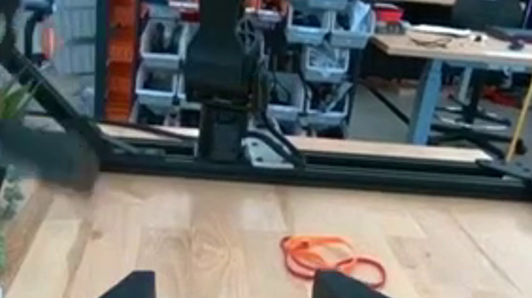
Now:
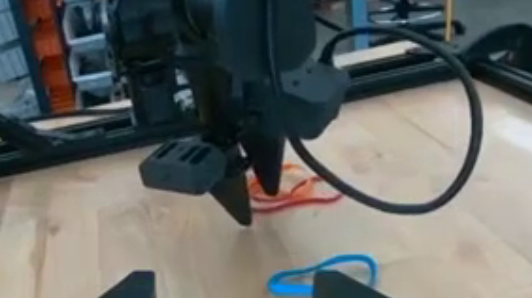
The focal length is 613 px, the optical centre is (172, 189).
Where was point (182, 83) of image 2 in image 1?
[251, 129]
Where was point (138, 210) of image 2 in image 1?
[181, 239]
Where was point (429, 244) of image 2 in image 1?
out of view
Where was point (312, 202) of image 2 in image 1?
hidden
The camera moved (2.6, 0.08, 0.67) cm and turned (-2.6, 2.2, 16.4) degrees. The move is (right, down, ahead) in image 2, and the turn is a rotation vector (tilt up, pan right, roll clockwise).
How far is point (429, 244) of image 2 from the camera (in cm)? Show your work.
In image 1: out of view, so can't triangulate
Estimated depth ≈ 42.3 cm
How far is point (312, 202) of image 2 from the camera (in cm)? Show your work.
In image 1: hidden, so can't triangulate
Estimated depth ≈ 50.6 cm
